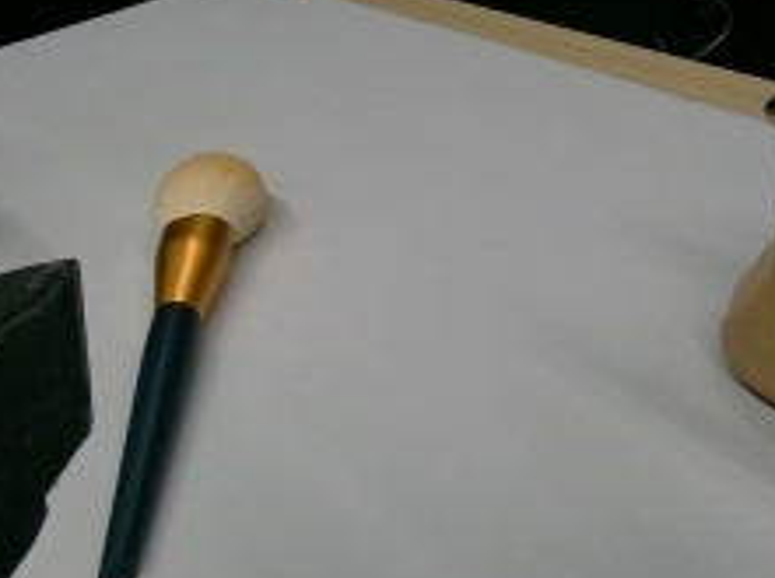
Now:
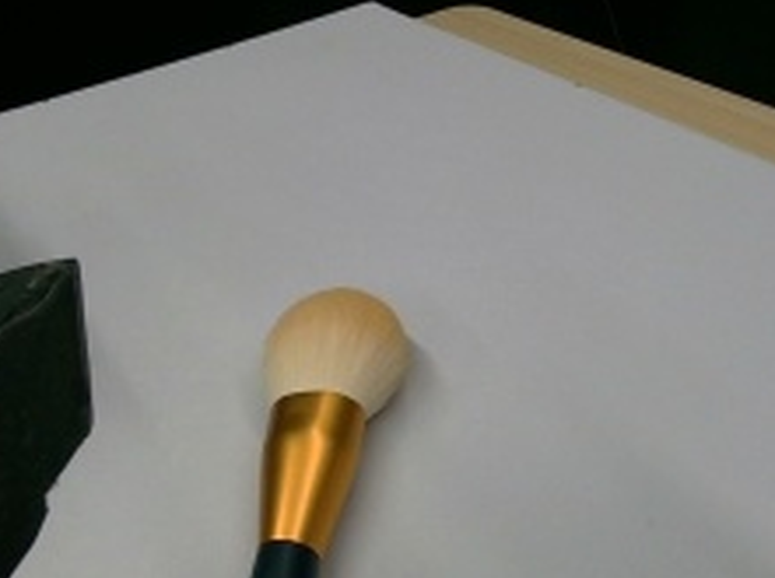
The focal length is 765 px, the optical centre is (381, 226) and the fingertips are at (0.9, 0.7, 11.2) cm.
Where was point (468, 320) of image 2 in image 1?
[318, 180]
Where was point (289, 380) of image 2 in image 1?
[173, 209]
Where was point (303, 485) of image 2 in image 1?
[184, 268]
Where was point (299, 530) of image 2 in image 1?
[183, 295]
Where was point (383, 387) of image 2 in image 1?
[246, 214]
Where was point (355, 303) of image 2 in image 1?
[224, 159]
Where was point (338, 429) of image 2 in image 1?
[211, 236]
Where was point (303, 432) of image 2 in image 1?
[183, 239]
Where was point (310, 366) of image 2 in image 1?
[188, 199]
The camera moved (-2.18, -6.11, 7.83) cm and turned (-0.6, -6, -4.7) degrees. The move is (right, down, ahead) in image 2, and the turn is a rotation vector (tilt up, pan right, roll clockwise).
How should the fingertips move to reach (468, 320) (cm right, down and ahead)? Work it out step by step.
Same point in image 1: (318, 180)
Lens distortion: small
With the camera's turn undone = (318, 180) rotated by (0.6, 6, 4.7) degrees = (402, 170)
Shift in y = 170 - 320 = -150 px
Pixels from centre = 170 - 226 = -56 px
Depth = (focal length · move down - pixels from centre · move ahead) / shift = (765 · (-6.11) - (-56) · 7.83) / (-150) = (-4674.15 - (-438.48)) / (-150) = -4235.67 / (-150) = 28.2 cm
Right of the camera = (x - centre x) · depth / focal length = (468 - 381) · 28.2 / 765 = 3.2 cm
Down from the camera = (y - centre y) · depth / focal length = (320 - 226) · 28.2 / 765 = 3.5 cm
Offset = (right, down, depth) - fingertips = (3.2, 3.5, 28.2) - (0.9, 0.7, 11.2) = (2.3, 2.8, 17.0) cm
Between the fingers? no
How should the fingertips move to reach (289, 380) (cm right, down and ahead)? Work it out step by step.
Same point in image 1: (173, 209)
Lens distortion: small
With the camera's turn undone = (173, 209) rotated by (0.6, 6, 4.7) degrees = (259, 188)
Shift in y = 188 - 380 = -192 px
Pixels from centre = 188 - 226 = -38 px
Depth = (focal length · move down - pixels from centre · move ahead) / shift = (765 · (-6.11) - (-38) · 7.83) / (-192) = (-4674.15 - (-297.54)) / (-192) = -4376.61 / (-192) = 22.8 cm
Right of the camera = (x - centre x) · depth / focal length = (289 - 381) · 22.8 / 765 = -2.7 cm
Down from the camera = (y - centre y) · depth / focal length = (380 - 226) · 22.8 / 765 = 4.6 cm
Offset = (right, down, depth) - fingertips = (-2.7, 4.6, 22.8) - (0.9, 0.7, 11.2) = (-3.6, 3.9, 11.6) cm
Between the fingers? no
